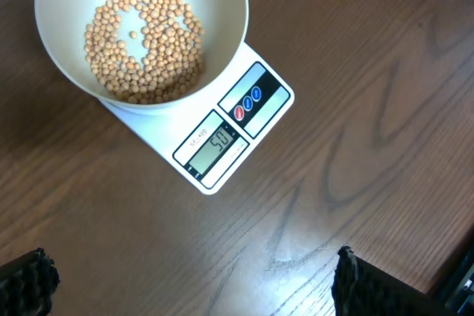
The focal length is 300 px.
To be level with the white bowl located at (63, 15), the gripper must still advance 8.3 inches.
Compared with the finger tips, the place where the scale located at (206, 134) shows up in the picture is higher.
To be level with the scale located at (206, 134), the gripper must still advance 8.9 inches.
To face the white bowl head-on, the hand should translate 4.4 inches to the left and 3.0 inches up.
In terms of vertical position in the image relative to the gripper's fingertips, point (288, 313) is further down.
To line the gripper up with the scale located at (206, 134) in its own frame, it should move 0.4 inches to the right and 1.4 inches down.
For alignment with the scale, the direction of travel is right.
